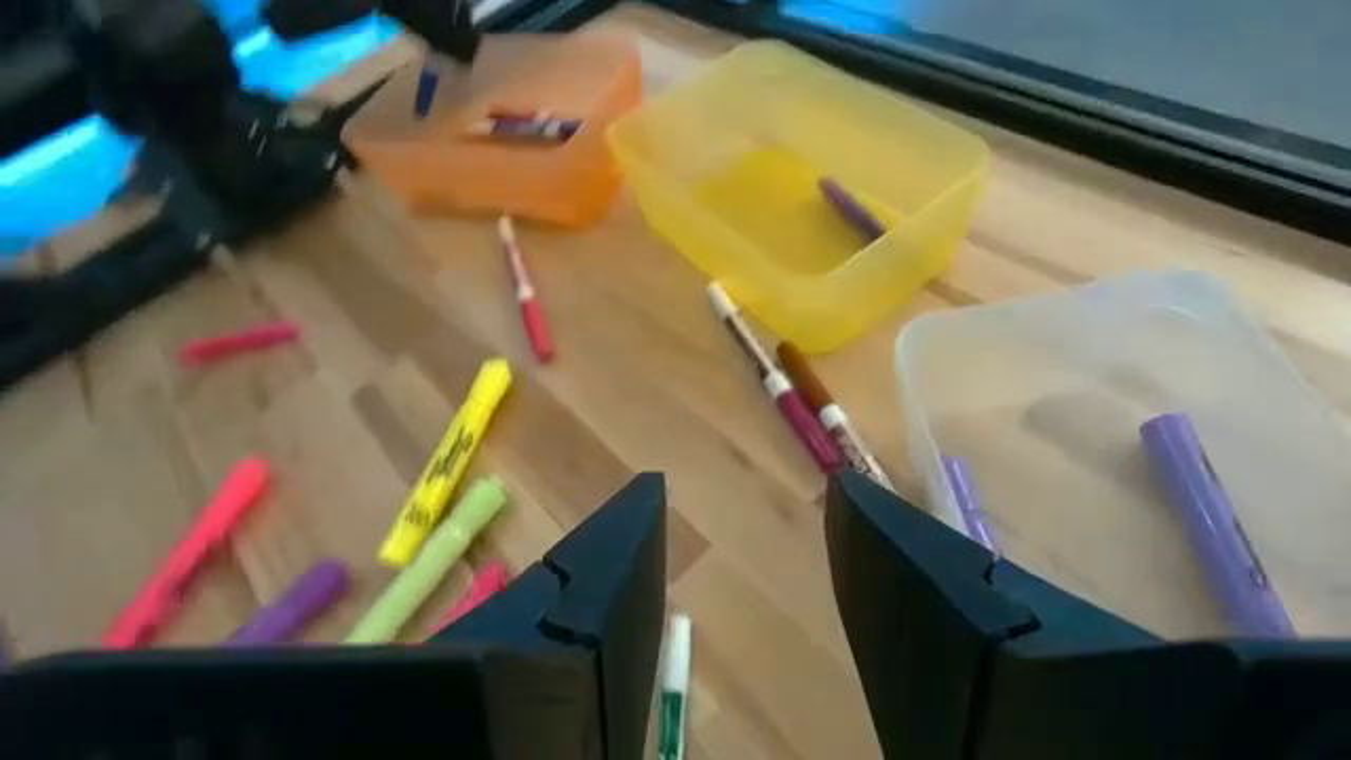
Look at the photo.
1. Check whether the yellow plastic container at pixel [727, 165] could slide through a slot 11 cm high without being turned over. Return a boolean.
true
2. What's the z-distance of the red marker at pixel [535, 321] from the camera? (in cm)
39.9 cm
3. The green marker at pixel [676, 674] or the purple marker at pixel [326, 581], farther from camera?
the purple marker
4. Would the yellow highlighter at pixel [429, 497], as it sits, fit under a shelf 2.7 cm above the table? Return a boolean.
true
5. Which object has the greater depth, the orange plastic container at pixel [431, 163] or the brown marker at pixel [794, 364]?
the orange plastic container
